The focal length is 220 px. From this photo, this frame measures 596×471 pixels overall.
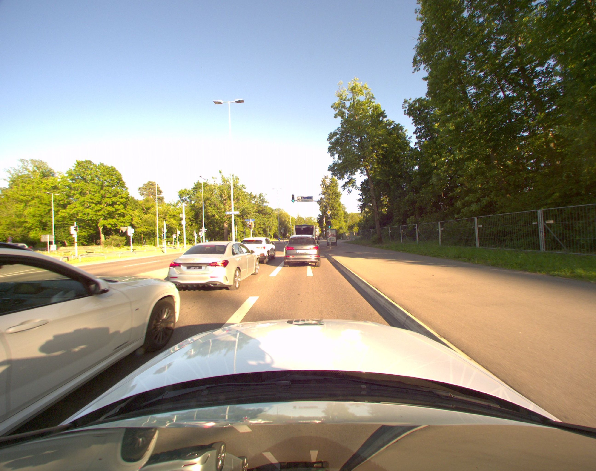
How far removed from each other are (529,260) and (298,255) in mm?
8392

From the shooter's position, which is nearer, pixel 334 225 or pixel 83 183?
pixel 83 183

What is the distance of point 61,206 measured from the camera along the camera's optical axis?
179ft

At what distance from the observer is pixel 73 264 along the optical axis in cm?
210

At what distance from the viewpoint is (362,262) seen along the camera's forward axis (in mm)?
10662

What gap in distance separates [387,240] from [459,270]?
2177 centimetres

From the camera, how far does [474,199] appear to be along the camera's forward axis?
1434 cm

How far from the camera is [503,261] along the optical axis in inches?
332

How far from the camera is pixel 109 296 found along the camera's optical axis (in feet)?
7.55

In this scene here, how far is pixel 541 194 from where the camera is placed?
1050 cm

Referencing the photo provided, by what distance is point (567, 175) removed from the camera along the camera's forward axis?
10701mm

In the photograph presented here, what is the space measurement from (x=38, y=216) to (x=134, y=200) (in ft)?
77.3

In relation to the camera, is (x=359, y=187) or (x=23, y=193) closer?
(x=359, y=187)

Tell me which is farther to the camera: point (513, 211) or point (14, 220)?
point (14, 220)

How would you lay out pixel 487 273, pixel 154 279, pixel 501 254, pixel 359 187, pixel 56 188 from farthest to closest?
pixel 56 188
pixel 359 187
pixel 501 254
pixel 487 273
pixel 154 279

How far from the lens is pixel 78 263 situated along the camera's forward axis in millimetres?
2110

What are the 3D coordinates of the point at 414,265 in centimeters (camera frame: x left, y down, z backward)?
(-456, 126, -906)

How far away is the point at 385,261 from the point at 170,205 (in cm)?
8151

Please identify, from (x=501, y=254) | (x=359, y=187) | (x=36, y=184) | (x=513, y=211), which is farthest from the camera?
(x=36, y=184)

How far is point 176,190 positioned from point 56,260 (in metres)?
87.6

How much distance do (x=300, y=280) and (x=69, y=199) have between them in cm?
7436

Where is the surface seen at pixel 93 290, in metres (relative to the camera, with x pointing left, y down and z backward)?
(2.05, 0.55, -2.18)

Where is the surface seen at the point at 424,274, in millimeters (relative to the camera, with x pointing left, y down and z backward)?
(-3867, 1271, -7041)
